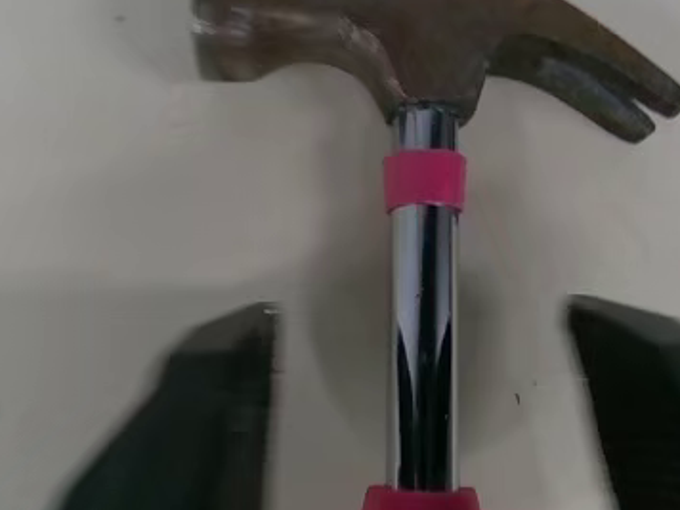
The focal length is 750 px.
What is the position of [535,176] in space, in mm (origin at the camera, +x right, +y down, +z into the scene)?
(31, -12, 117)

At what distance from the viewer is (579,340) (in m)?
0.105

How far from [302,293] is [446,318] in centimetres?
2.2

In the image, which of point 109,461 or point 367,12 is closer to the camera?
point 109,461

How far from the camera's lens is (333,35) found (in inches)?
4.22

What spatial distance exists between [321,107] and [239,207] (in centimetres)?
2.1

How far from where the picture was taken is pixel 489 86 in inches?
4.67

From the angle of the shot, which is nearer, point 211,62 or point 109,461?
point 109,461

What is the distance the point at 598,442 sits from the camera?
9.8 centimetres

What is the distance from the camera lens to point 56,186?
4.33 inches

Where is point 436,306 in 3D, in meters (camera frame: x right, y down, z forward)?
(0.013, 0.007, 0.102)

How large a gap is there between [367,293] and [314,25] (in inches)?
1.56

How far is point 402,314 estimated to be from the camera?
0.103m

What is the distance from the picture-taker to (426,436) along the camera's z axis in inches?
3.86

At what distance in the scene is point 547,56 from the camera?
0.366 feet

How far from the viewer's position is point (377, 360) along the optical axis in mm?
109

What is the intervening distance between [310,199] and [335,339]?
21 mm

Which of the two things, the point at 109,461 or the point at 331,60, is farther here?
the point at 331,60

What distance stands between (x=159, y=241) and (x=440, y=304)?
42 millimetres

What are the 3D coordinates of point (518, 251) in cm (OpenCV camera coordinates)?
(2.7, 0.0, 11.4)
